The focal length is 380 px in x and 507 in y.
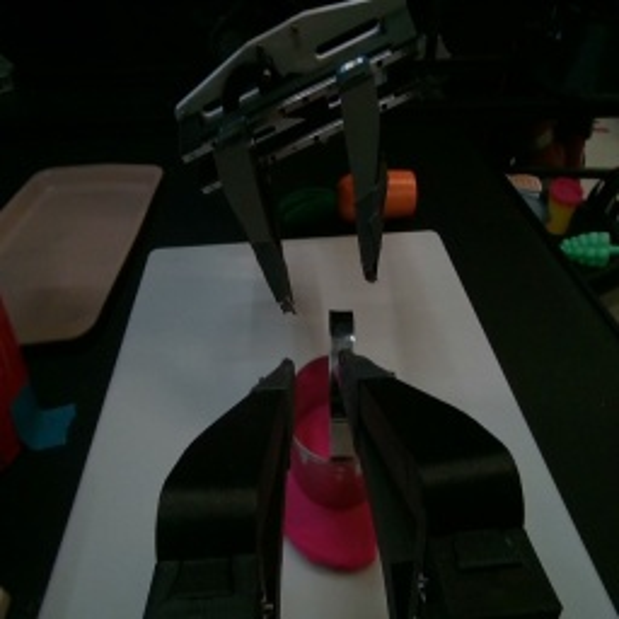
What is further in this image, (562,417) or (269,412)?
(562,417)

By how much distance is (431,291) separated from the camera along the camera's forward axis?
11.18 inches

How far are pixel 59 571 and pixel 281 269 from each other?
15.3 centimetres

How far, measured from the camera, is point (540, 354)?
0.805ft

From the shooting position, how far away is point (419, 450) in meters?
0.079

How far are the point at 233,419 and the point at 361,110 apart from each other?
0.139m

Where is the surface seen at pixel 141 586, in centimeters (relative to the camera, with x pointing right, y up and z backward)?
(-7.5, -9.2, -16.6)

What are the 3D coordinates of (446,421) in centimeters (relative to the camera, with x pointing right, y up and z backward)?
(3.2, -2.0, -8.8)

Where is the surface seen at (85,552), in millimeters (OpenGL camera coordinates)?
(-105, -85, -175)

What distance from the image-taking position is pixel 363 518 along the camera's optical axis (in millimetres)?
179

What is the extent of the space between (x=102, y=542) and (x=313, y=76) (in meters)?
0.197

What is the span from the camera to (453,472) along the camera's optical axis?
0.073 metres

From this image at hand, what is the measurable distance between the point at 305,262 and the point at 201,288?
0.083 metres

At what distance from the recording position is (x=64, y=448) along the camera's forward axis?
208mm

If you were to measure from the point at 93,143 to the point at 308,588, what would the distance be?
1.524 ft

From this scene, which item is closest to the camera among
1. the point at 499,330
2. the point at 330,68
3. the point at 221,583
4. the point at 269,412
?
the point at 221,583

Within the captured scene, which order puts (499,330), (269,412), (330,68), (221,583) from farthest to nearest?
1. (499,330)
2. (330,68)
3. (269,412)
4. (221,583)

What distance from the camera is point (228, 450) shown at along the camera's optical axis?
83mm

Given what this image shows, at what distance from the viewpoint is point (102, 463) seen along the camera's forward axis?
0.202 metres

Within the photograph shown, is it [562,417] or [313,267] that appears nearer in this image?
[562,417]

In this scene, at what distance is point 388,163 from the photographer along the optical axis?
0.417 m

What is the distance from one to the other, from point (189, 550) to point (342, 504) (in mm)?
120
